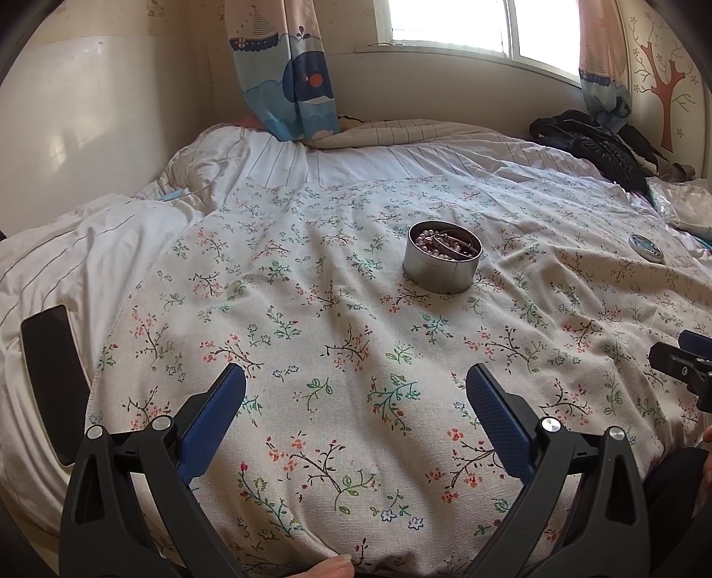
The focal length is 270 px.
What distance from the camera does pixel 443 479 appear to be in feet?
0.447

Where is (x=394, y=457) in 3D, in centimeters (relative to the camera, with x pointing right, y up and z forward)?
(2.8, -11.6, 16.2)

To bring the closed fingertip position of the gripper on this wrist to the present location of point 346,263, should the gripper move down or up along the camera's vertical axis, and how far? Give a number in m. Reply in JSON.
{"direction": "up", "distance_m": 0.068}

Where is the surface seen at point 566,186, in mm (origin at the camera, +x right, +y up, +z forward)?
(617, 301, 575)

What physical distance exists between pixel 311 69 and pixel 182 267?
2.974ft

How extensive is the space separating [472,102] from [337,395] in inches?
50.81

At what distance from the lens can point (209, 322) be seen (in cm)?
24.3

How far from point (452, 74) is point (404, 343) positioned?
1222 mm

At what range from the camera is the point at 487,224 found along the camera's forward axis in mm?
405

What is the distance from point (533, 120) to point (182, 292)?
1521 mm

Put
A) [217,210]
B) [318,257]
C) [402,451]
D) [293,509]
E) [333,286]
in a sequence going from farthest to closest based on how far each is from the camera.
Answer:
[217,210] > [318,257] > [333,286] > [402,451] > [293,509]

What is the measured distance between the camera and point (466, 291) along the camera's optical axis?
1.072 ft

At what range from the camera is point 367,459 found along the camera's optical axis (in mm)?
166

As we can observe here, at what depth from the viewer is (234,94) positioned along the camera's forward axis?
36.34 inches

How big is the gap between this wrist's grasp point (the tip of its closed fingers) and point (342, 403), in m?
0.103

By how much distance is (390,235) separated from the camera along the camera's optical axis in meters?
0.415

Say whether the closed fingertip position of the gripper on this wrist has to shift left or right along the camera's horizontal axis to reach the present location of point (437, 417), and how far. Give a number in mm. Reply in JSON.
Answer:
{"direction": "right", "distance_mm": 59}

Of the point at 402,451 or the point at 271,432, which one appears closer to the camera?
the point at 402,451

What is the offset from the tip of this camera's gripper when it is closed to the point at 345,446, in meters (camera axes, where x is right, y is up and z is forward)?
(-0.006, -0.080, 0.048)

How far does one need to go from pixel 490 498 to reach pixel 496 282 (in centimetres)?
27.2

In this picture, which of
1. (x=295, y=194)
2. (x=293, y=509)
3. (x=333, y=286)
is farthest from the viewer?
(x=295, y=194)

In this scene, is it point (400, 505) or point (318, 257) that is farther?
point (318, 257)

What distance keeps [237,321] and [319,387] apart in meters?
0.114

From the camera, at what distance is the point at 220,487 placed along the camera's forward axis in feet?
0.415

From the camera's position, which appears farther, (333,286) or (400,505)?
(333,286)

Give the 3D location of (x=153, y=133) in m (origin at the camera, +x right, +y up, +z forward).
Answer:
(-0.655, 0.513, 0.606)

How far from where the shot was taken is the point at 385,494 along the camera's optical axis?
13.9cm
